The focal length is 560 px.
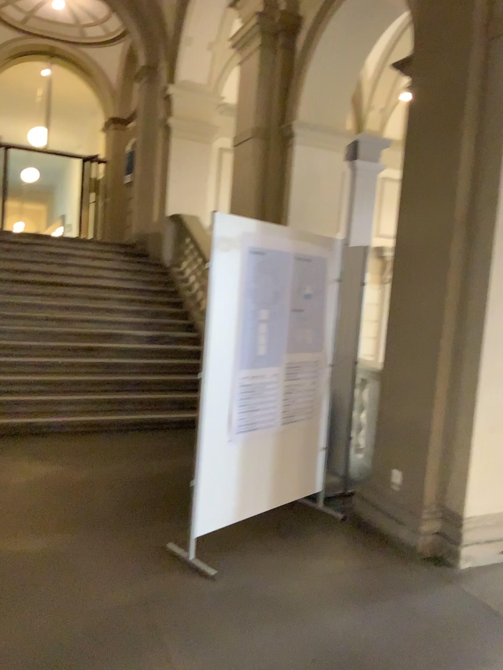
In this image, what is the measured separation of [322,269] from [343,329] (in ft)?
2.10

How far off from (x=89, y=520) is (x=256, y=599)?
4.27 ft

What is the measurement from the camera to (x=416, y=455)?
3486 millimetres

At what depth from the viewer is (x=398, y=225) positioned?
3.75 meters

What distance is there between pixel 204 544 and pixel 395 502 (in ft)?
4.13

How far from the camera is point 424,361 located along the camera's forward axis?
3.48 meters

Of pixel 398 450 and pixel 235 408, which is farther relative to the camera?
pixel 398 450

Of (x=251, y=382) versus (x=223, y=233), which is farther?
(x=251, y=382)

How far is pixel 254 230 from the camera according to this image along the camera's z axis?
127 inches

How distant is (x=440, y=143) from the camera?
3.43 m

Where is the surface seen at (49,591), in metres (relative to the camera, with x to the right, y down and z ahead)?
(-0.98, 1.25, 2.69)

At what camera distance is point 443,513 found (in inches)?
133

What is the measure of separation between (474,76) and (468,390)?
6.01 ft

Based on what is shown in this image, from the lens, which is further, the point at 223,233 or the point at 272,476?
the point at 272,476

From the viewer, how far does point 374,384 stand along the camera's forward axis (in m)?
4.41

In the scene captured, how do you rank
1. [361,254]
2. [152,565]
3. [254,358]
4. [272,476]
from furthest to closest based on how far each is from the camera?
[361,254] > [272,476] > [254,358] > [152,565]

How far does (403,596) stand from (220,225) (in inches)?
86.3

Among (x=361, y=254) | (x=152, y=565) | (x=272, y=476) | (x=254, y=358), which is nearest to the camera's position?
(x=152, y=565)

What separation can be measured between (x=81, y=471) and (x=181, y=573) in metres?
1.72

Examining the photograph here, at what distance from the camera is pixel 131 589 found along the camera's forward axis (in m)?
2.77

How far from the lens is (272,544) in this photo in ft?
11.1

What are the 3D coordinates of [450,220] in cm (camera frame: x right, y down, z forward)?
(118, -67, 331)

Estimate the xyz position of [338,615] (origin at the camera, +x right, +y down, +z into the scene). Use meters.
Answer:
(0.41, 1.36, 2.69)
